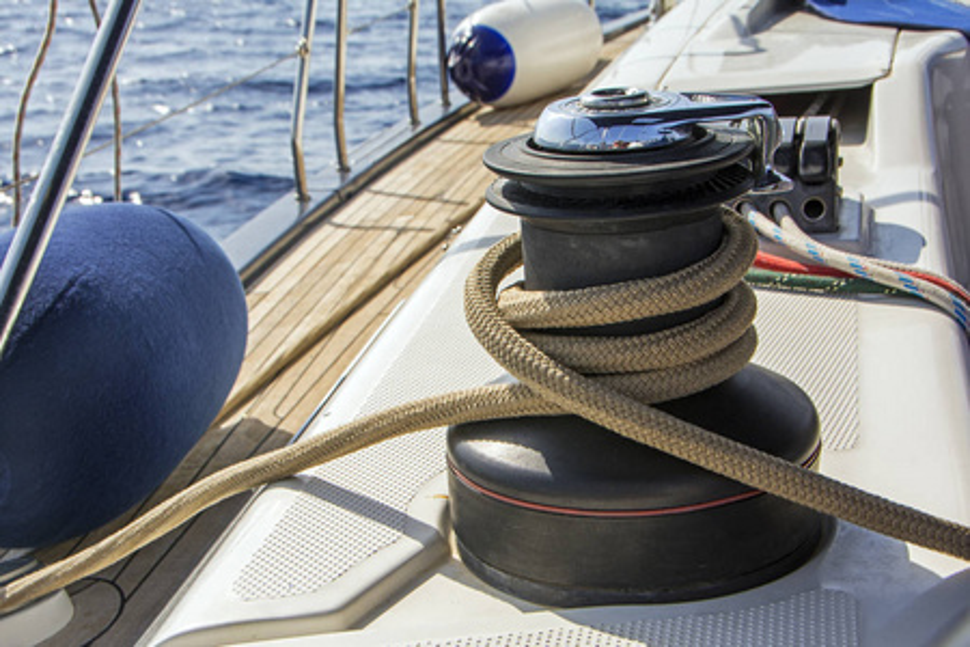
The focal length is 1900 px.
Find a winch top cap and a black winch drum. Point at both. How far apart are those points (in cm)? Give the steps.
Winch top cap: at (645, 119), depth ~ 76.6 cm
Black winch drum: at (591, 471), depth ~ 76.9 cm
Offset in the image plane ~ 14.4 cm
Depth offset = 76.9 - 76.6 = 0.3 cm
Straight-line distance = sqrt(offset in the image plane**2 + depth offset**2) = sqrt(14.4**2 + 0.3**2) = 14.4 cm
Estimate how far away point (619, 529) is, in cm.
76.8
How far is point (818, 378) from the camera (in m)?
0.981
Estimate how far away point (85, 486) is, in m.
1.123
